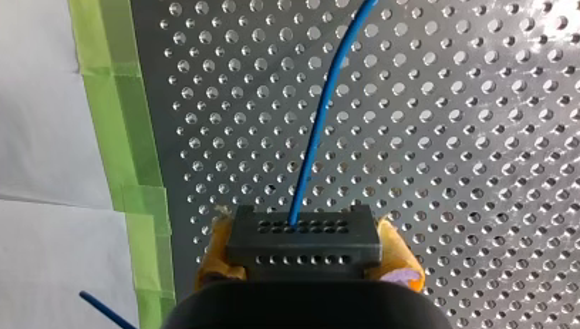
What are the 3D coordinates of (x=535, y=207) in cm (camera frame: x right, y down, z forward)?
(18.4, 3.2, 32.0)

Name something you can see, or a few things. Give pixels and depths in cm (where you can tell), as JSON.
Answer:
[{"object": "black connector", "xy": [303, 241]}, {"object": "blue cable", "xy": [324, 107]}, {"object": "white sheet", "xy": [41, 101], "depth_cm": 35.8}, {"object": "green tape", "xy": [127, 137], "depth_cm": 35.6}]

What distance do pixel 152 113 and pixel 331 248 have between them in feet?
0.881

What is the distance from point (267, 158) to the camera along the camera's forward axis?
34.1 centimetres

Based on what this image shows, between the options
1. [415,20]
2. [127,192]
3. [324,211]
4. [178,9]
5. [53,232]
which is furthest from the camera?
[53,232]

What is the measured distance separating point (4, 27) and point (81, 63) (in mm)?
67

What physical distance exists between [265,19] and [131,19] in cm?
10.1

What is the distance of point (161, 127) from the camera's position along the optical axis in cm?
34.8

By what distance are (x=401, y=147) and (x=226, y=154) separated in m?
0.137

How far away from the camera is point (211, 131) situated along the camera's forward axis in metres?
0.342

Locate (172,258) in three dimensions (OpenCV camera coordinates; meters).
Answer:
(-0.107, 0.086, 0.391)

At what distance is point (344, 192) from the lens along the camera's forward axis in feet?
1.131

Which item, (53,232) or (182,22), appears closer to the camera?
(182,22)

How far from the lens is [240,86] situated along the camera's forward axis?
32.5 cm

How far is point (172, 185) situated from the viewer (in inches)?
14.34

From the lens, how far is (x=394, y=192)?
33.8cm

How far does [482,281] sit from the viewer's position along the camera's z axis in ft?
1.140

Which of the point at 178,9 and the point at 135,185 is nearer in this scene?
the point at 178,9
